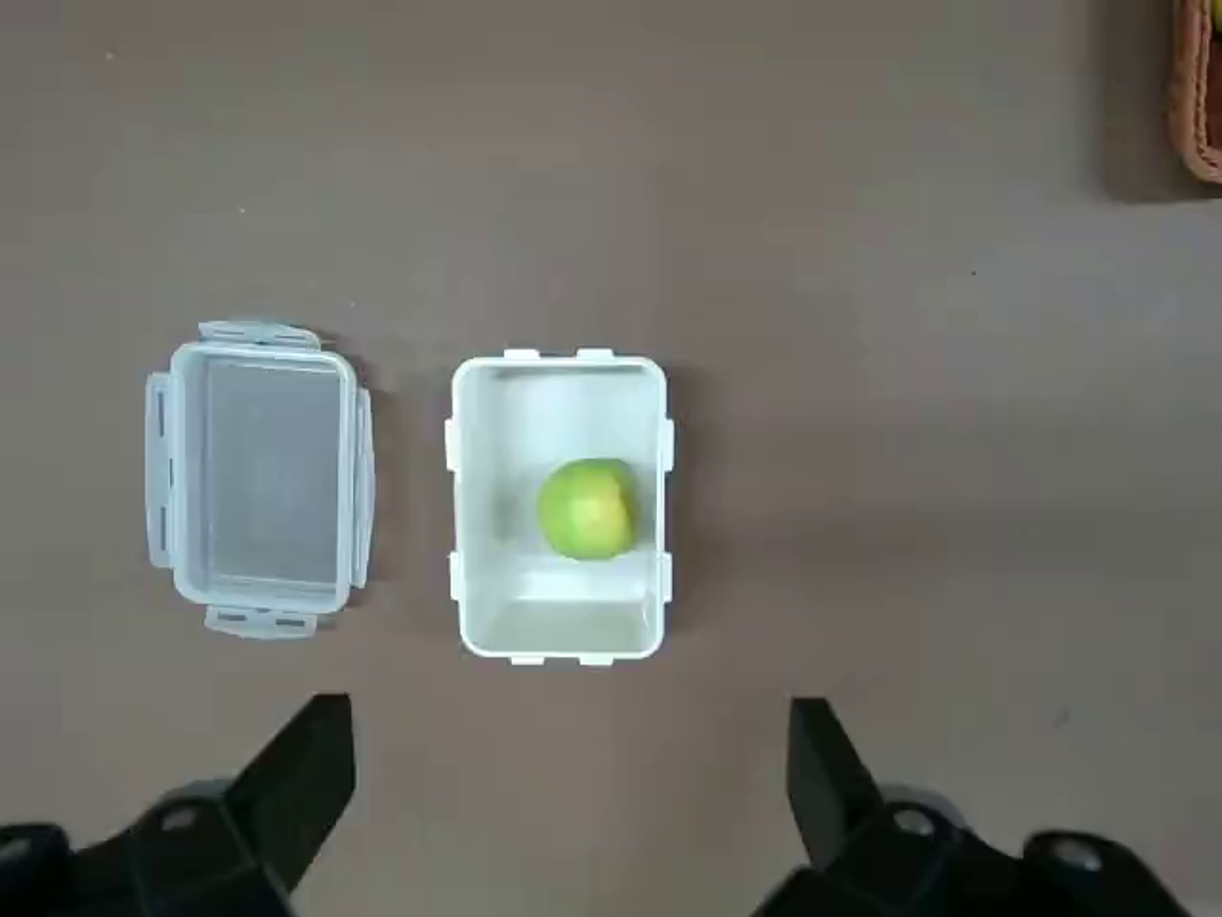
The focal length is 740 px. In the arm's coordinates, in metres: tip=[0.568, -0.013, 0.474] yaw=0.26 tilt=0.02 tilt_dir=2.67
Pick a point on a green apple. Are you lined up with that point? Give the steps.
Green apple: pixel (587, 514)
Going straight down, the gripper lands at: (620, 471)
Error right in the picture ~ -0.024 m
Error up in the picture ~ -0.030 m
Picture right, in the arm's axes = (cos(yaw), sin(yaw)) = (cos(0.26), sin(0.26)) = (0.966, 0.257)
Picture up, in the arm's axes = (-sin(yaw), cos(yaw)) = (-0.257, 0.966)
Move = error right * picture right + error up * picture up = -0.024 * (0.966, 0.257) + (-0.030) * (-0.257, 0.966) = (-0.015, -0.035) m
Goal = tip + move = (0.568, -0.013) + (-0.015, -0.035) = (0.553, -0.048) m
Distance to move = sqrt((-0.015)**2 + (-0.035)**2) = 0.038 m
Lined up (within 0.02 m)? 0.038 >= 0.02, so no
